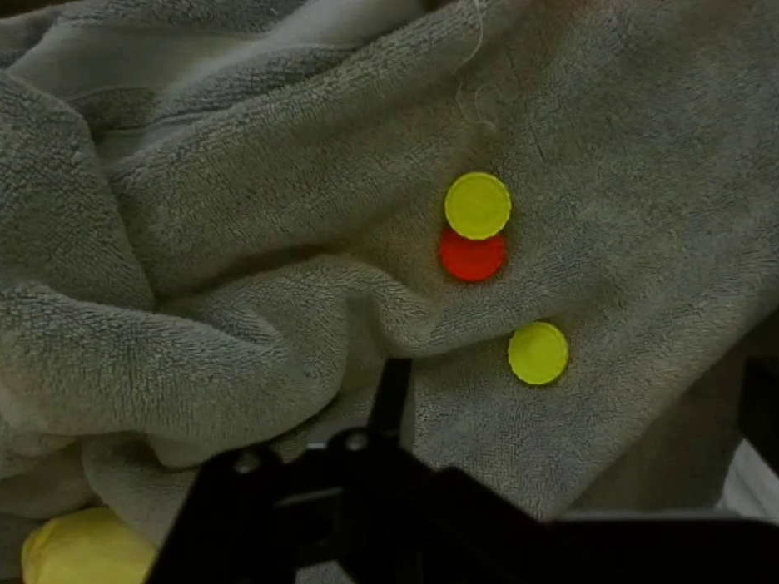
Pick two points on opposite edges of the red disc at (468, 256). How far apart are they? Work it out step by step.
Real size ≈ 3.2 cm
Edges: (439, 254), (503, 259)
Size in the image = √((503 - 439)² + (259 - 254)²) = 64 px
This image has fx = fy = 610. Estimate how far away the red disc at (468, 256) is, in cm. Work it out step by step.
Depth = focal length · real size / size in the image = 610 · 3.2 / 64 = 30.5 cm
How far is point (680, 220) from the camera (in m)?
0.288
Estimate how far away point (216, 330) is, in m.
0.256
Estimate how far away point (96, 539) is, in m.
0.319
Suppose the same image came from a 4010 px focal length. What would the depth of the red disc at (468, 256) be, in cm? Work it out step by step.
Depth = focal length · real size / size in the image = 4010 · 3.2 / 64 = 200.5 cm
